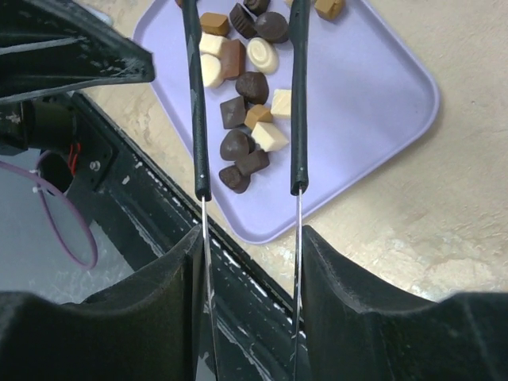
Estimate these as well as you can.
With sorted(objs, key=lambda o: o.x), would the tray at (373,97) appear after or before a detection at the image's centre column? after
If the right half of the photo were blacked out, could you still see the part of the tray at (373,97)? no
